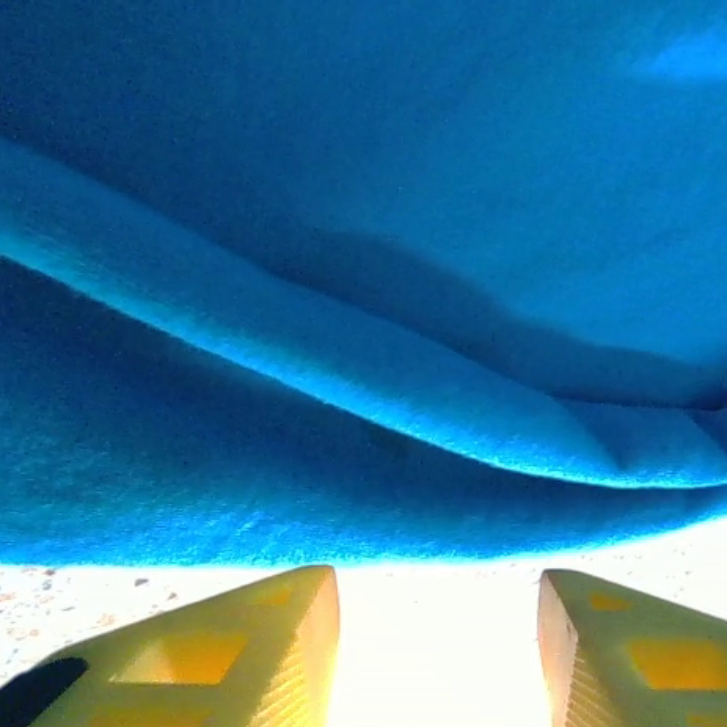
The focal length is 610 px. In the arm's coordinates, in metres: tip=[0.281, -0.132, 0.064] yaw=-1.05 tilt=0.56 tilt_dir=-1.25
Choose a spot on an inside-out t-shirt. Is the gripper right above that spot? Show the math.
Inside-out t-shirt: pixel (398, 236)
Spot straight below the gripper: (319, 434)
Gap right in the picture ≈ 0.022 m
Gap up in the picture ≈ 0.038 m
Picture right, in the arm's axes = (cos(yaw), sin(yaw)) = (cos(-1.05), sin(-1.05)) = (0.498, -0.867)
Picture up, in the arm's axes = (-sin(yaw), cos(yaw)) = (0.867, 0.498)
Move = gap right * picture right + gap up * picture up = 0.022 * (0.498, -0.867) + 0.038 * (0.867, 0.498) = (0.044, 0.000) m
Target = tip + move = (0.281, -0.132) + (0.044, 0.000) = (0.325, -0.132) m
Distance to move = sqrt(0.044^2 + 0.000^2) = 0.044 m
Lined up (within 0.02 m)? 0.044 >= 0.02, so no
